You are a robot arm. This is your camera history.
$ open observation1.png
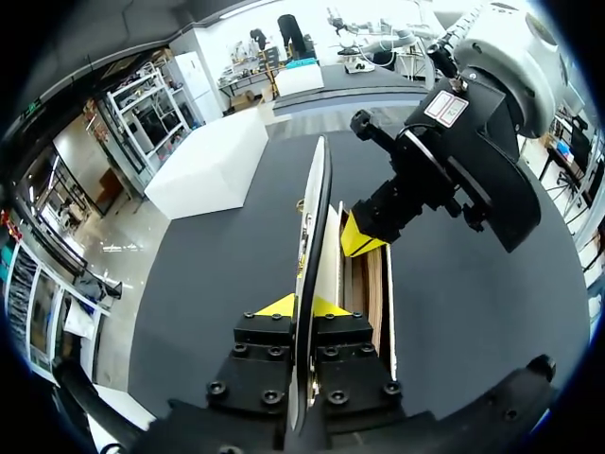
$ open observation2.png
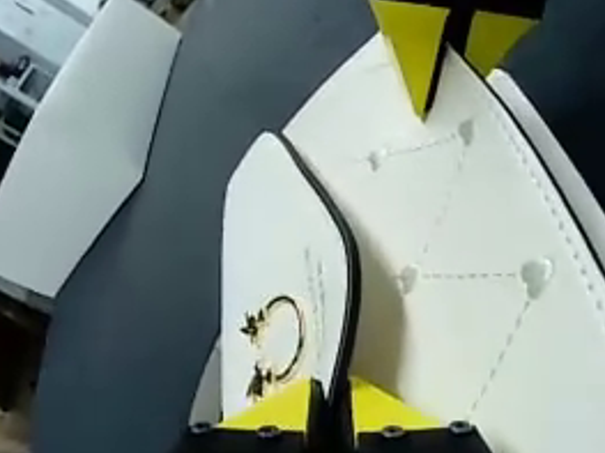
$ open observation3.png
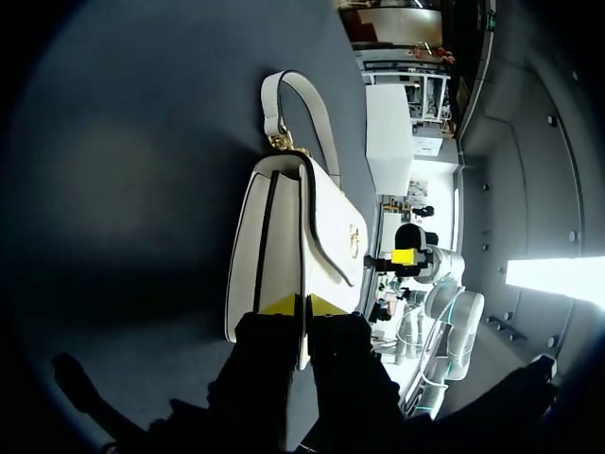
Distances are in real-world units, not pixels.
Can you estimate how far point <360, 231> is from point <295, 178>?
Around 11.1 cm
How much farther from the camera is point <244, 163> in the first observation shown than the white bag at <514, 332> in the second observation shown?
43.5 cm
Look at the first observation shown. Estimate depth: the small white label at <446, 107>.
Around 8.7 cm
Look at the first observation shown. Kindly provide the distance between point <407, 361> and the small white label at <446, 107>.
Around 31.4 cm
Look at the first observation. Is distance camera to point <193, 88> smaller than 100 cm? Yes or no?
No
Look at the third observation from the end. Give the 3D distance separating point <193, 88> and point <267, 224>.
Around 484.2 cm
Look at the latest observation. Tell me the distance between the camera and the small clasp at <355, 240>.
Around 18.9 cm
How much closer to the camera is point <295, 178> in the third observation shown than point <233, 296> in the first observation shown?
22.6 cm
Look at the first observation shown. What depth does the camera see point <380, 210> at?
Around 15.1 cm
